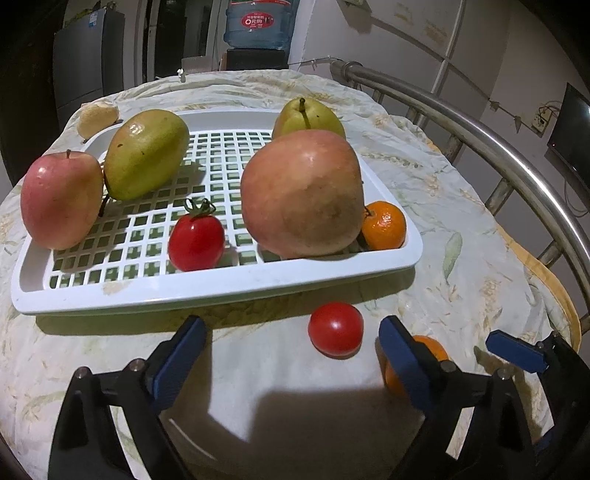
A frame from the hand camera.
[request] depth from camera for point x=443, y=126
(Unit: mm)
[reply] ~325 mm
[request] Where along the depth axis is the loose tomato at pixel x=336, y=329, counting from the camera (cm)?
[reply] ~10.9 cm
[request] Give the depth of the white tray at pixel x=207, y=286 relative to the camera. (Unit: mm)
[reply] ~97 mm
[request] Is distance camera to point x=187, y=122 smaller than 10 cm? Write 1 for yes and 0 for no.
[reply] 0
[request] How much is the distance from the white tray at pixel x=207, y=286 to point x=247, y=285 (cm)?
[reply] ~1.9 cm
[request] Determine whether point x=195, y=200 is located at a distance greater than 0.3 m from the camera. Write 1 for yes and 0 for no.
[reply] 0
